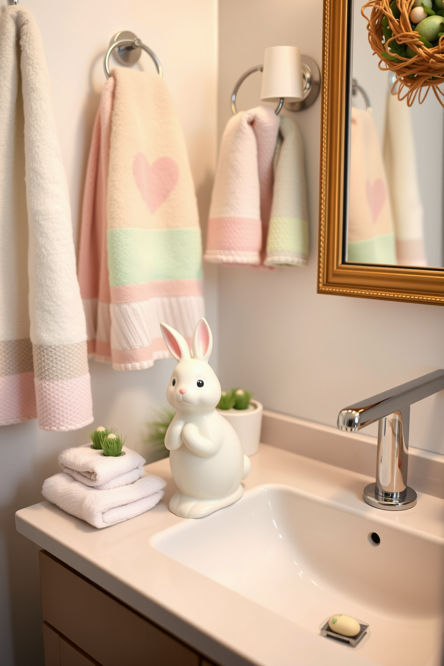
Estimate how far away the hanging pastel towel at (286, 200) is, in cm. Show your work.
Edge pixels: (293, 120), (281, 265)
Actual span: about 27.7 cm
Apparent span = sqrt((293 - 281)^2 + (265 - 120)^2) = 145 px
Focal length: about 580 px
Depth = focal length * actual span / apparent span = 580 * 27.7 / 145 = 110.8 cm
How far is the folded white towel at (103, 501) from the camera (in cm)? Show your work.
Edge pixels: (41, 493), (163, 494)
Actual span: about 19.0 cm
Apparent span = sqrt((163 - 41)^2 + (494 - 493)^2) = 122 px
Depth = focal length * actual span / apparent span = 580 * 19.0 / 122 = 90.3 cm
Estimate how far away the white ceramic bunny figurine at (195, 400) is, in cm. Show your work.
Edge pixels: (200, 318), (211, 513)
Actual span: about 30.6 cm
Apparent span = sqrt((211 - 200)^2 + (513 - 318)^2) = 195 px
Depth = focal length * actual span / apparent span = 580 * 30.6 / 195 = 91.0 cm
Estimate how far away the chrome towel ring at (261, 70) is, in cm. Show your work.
Edge pixels: (230, 98), (284, 98)
Actual span: about 10.5 cm
Apparent span = 284 - 230 = 54 px
Depth = focal length * actual span / apparent span = 580 * 10.5 / 54 = 112.8 cm
